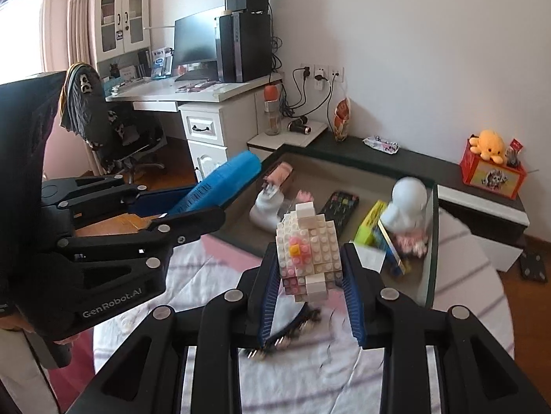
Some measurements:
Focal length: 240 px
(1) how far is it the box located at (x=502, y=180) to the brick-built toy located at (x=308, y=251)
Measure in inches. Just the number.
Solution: 48.2
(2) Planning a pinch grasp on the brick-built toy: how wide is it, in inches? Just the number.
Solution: 1.0
